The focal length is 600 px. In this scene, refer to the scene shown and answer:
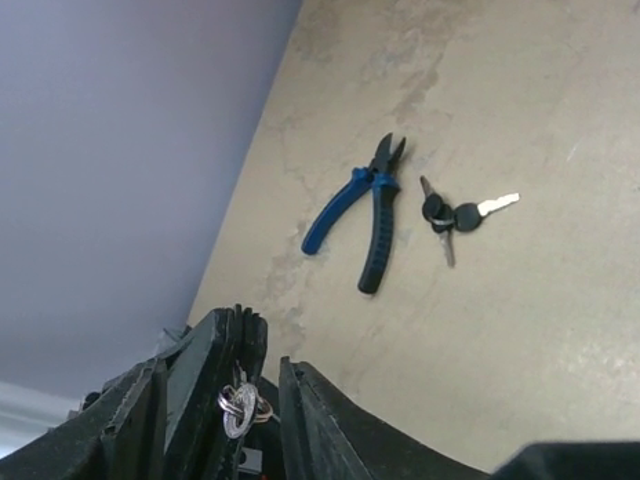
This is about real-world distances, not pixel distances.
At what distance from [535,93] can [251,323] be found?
389 mm

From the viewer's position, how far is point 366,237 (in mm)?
582

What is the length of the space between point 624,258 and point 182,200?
55.6cm

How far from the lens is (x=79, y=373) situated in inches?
29.91

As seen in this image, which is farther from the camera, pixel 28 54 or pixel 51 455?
pixel 28 54

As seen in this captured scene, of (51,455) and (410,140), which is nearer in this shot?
(51,455)

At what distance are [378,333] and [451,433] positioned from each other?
112 mm

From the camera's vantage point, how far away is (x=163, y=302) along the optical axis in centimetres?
81.3

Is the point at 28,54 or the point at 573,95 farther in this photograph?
the point at 28,54

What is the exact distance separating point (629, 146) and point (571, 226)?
6.1 centimetres

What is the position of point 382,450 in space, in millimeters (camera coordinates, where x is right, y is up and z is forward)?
(8, -29, 84)

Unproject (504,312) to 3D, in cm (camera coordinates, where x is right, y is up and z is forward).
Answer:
(12.8, -5.2, 44.7)

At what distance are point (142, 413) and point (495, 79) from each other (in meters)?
0.483

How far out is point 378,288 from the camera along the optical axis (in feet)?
1.799

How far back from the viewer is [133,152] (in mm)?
756

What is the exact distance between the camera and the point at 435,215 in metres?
0.512

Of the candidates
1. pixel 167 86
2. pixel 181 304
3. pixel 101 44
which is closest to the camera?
pixel 101 44

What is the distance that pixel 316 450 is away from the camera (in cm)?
9.2

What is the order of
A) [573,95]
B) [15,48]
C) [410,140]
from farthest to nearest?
[15,48]
[410,140]
[573,95]

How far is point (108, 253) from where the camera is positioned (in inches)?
29.82

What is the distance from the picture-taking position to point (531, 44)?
0.507m

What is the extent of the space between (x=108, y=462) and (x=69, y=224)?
2.329 feet

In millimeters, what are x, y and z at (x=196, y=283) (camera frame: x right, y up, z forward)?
(-177, -62, 838)
